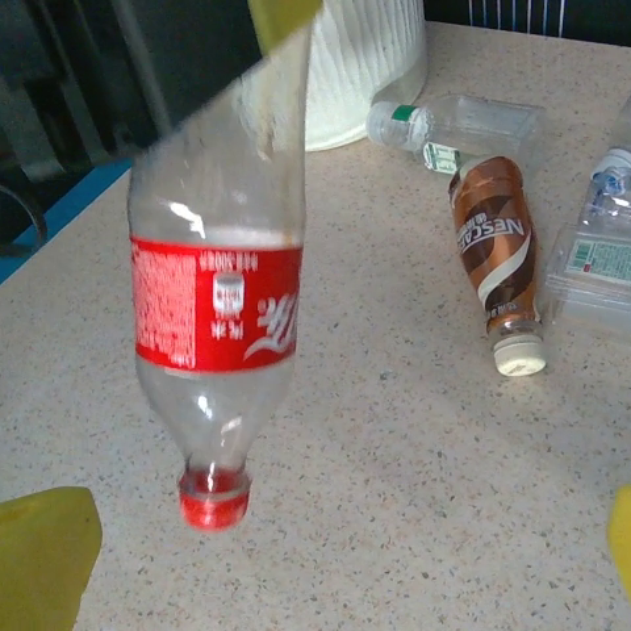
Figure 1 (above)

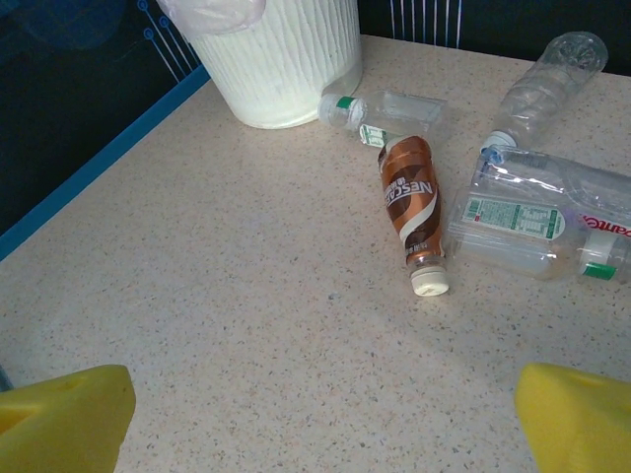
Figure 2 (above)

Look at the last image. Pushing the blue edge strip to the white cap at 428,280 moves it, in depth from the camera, closer
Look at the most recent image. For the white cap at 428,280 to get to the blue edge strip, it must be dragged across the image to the left.
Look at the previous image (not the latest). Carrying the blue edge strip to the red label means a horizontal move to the right in the frame.
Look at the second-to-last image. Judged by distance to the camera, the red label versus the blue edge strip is closer.
